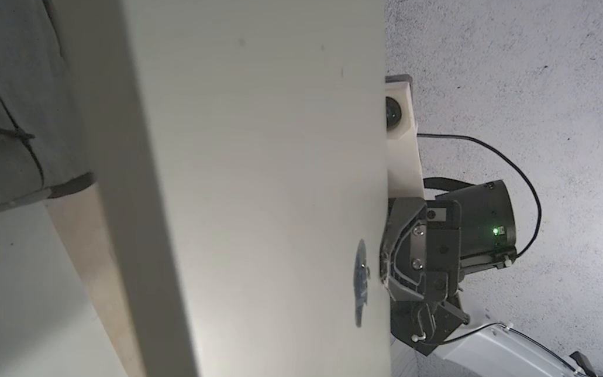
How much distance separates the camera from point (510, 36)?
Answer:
63.1 cm
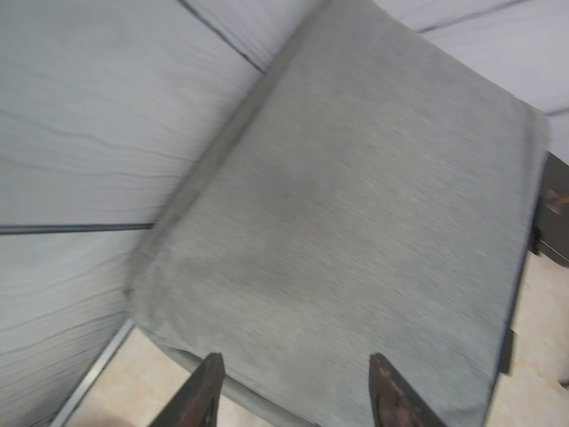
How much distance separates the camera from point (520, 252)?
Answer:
20.6 cm
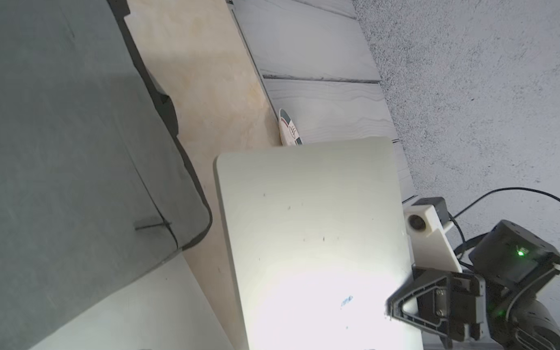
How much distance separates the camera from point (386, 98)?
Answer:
65.4 cm
